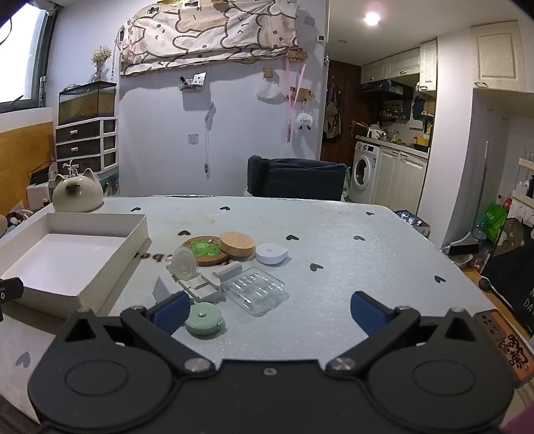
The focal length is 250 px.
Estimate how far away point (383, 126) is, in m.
3.039
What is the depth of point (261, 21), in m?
0.937
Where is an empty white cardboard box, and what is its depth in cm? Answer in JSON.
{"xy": [110, 264], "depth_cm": 31.7}
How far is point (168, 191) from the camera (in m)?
1.320
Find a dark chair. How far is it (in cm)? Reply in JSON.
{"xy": [295, 179], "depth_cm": 89.1}
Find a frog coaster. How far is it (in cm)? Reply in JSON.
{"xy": [204, 249], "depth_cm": 44.8}
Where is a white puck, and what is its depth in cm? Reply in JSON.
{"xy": [271, 254], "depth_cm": 43.5}
